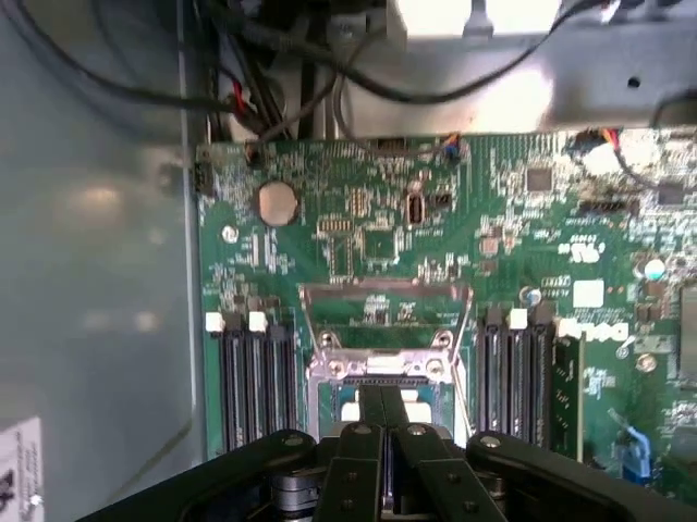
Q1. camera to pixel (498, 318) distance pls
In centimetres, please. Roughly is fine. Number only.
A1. 18

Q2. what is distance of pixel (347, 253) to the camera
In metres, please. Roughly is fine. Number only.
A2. 0.21

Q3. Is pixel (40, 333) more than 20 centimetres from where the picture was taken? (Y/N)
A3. N.

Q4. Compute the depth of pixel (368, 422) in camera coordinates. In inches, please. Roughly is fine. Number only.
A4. 5

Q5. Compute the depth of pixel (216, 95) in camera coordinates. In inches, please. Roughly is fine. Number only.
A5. 9

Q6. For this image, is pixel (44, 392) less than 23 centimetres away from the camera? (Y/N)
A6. Y.

